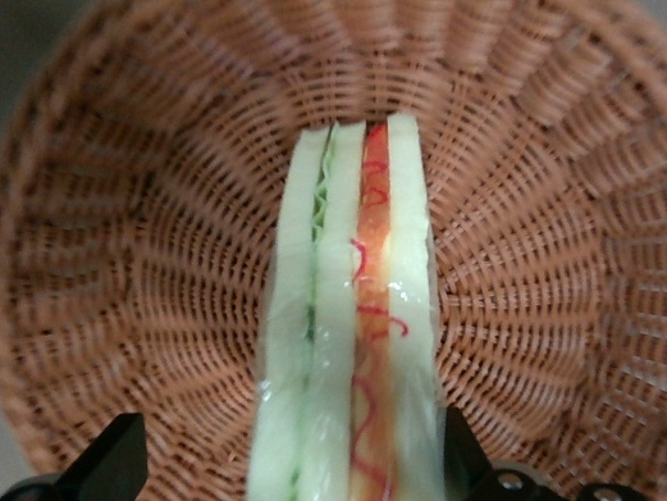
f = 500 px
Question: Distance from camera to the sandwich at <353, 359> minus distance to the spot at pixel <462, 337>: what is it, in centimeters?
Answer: -8.2

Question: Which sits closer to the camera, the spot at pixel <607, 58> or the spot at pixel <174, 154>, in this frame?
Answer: spot at pixel <607, 58>

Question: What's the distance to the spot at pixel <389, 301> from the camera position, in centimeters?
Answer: 14.4

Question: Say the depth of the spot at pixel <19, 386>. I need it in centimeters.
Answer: 20.5

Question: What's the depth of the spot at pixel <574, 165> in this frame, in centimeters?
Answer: 20.0

